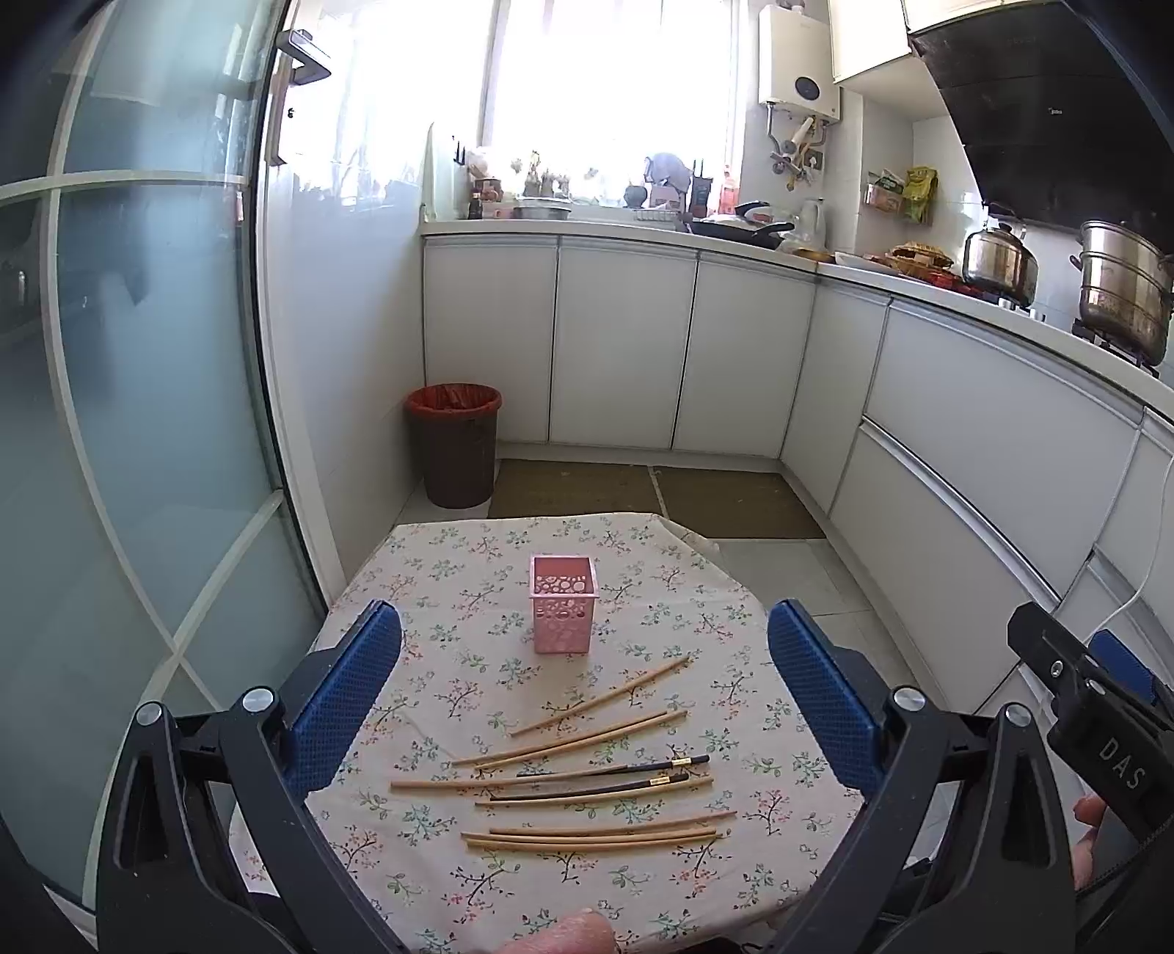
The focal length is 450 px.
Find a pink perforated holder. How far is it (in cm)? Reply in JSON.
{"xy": [563, 602], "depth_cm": 49.1}
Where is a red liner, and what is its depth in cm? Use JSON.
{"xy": [458, 398], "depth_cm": 129.9}
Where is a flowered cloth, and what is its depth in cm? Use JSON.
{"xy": [439, 587], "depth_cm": 61.5}
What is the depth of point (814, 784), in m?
0.365
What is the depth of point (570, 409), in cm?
140.8
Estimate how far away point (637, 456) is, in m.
1.518
